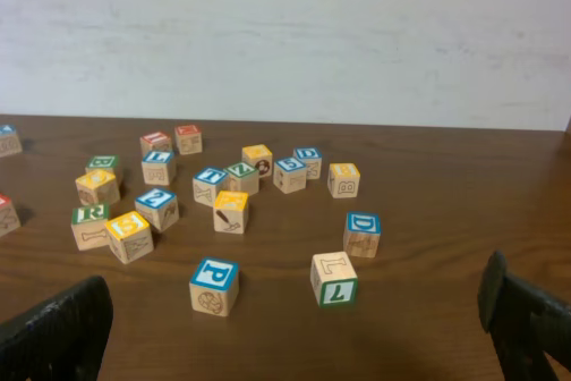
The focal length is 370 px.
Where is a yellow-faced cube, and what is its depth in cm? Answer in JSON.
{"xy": [129, 228], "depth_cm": 32.1}
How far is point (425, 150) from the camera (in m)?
0.57
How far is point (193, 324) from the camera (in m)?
0.28
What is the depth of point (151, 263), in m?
0.33
